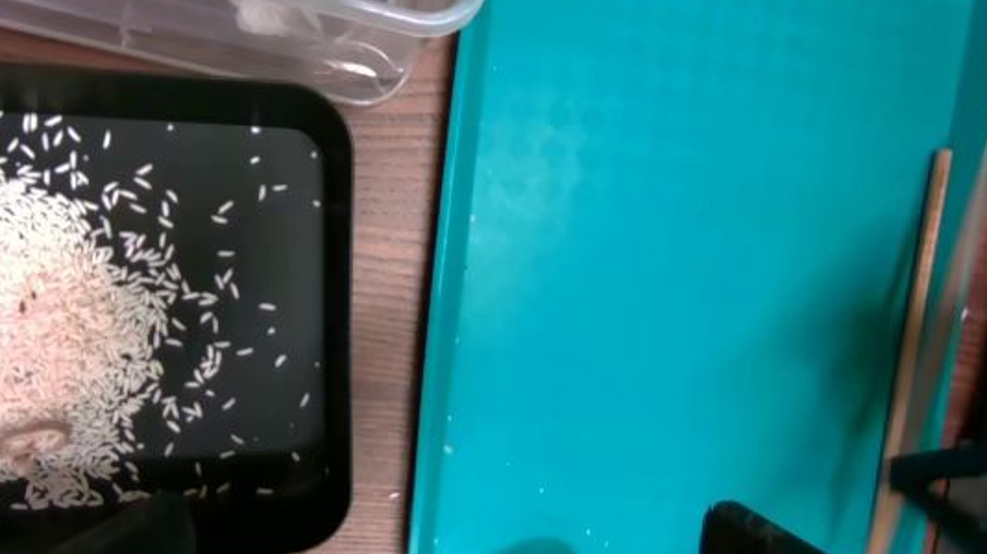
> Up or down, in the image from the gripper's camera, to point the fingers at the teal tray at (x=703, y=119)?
I'd say up.
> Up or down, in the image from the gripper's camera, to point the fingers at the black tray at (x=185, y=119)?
I'd say up.
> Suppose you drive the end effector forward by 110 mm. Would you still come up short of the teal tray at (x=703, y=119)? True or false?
True.
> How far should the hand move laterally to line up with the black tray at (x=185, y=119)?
About 109 mm left.
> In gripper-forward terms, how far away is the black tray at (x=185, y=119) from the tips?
The black tray at (x=185, y=119) is 186 mm ahead.
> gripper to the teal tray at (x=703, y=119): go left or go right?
Hmm, right.
